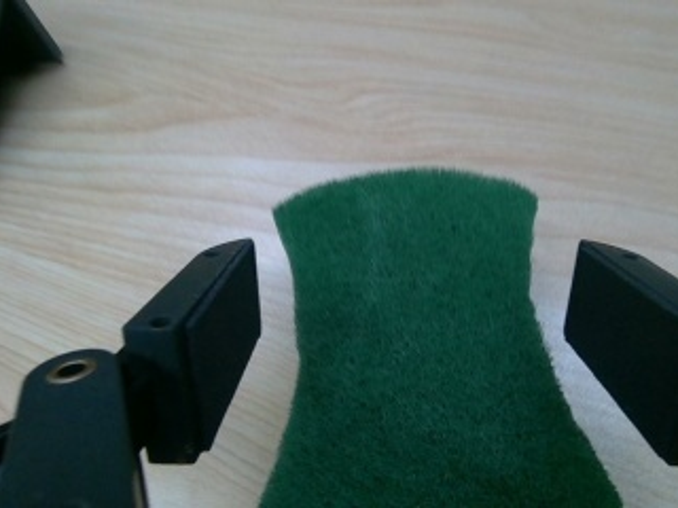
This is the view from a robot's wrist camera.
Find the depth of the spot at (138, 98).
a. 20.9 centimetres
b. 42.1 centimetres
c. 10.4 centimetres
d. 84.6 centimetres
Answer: a
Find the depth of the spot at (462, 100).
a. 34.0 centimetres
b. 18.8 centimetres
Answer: b
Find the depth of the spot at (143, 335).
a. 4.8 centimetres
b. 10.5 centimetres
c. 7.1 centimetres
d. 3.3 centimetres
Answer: c
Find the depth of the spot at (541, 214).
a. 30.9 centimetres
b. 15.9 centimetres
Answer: b
